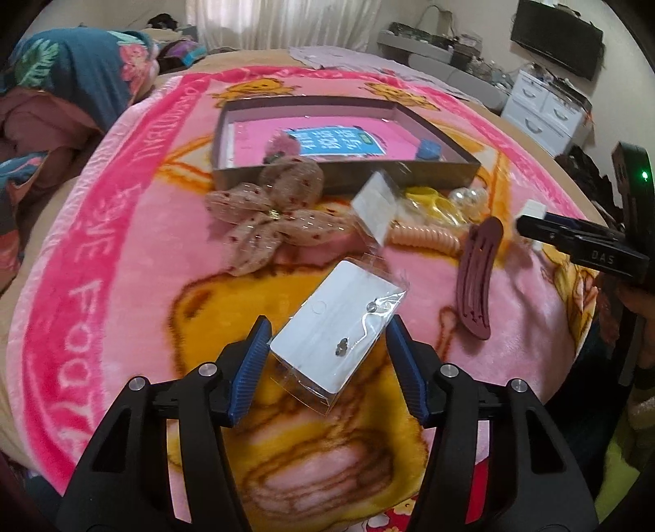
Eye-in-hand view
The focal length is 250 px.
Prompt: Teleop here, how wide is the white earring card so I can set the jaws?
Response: About 0.039 m across.

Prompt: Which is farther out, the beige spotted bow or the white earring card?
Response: The beige spotted bow, it's more distant.

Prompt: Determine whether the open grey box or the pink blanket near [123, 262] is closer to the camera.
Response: That's the pink blanket.

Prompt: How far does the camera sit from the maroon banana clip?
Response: Depth: 0.171 m.

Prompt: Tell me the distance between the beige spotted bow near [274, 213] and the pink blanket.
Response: Close to 0.138 m.

